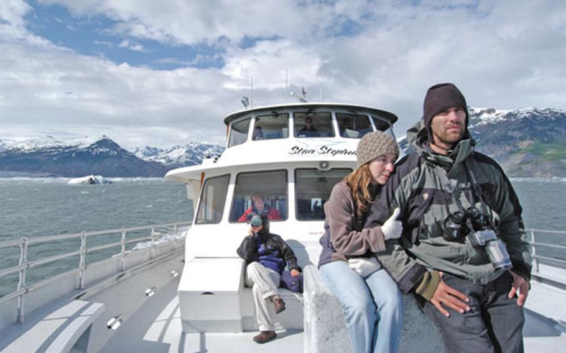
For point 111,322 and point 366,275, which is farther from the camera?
point 111,322

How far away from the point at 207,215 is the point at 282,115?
225 centimetres

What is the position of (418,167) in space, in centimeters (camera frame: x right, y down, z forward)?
(79, -5, 230)

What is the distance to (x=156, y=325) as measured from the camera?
17.3ft

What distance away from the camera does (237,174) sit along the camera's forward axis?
634cm

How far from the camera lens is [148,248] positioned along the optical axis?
8.24 m

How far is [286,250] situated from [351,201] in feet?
9.45

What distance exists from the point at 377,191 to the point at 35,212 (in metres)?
46.7

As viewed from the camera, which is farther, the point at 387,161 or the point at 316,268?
the point at 316,268

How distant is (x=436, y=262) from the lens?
7.16ft

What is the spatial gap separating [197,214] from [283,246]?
203 centimetres

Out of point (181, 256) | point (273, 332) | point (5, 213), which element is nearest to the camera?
point (273, 332)

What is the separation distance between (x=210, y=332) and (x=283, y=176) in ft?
8.45

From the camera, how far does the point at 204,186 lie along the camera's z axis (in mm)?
6820

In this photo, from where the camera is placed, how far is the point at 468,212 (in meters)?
2.14

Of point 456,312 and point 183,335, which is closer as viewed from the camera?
point 456,312

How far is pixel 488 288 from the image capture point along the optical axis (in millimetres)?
2119

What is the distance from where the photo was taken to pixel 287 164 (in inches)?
247

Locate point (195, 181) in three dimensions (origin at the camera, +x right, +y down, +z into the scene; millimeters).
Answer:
(-2218, 118, 9953)

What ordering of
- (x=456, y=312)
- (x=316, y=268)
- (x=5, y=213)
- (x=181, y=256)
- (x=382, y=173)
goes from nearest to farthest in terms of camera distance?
(x=456, y=312), (x=382, y=173), (x=316, y=268), (x=181, y=256), (x=5, y=213)

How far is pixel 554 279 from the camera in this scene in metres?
5.75

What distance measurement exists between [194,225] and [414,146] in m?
4.68

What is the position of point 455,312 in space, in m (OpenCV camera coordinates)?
(0.92, 0.73, 2.10)
